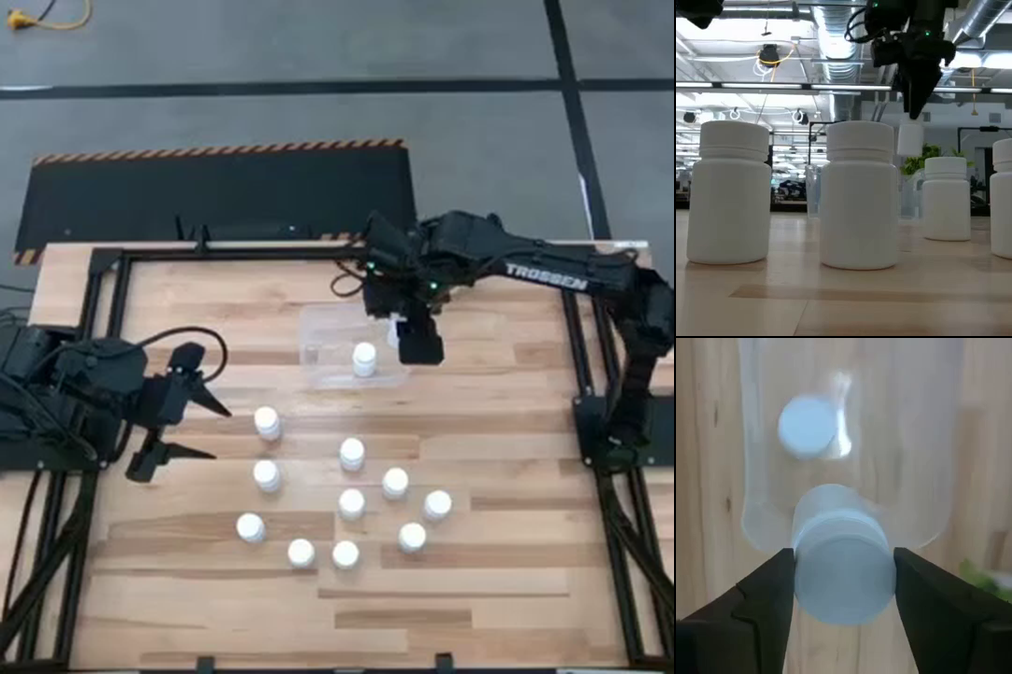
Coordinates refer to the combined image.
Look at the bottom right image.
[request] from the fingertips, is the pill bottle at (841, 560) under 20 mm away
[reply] yes
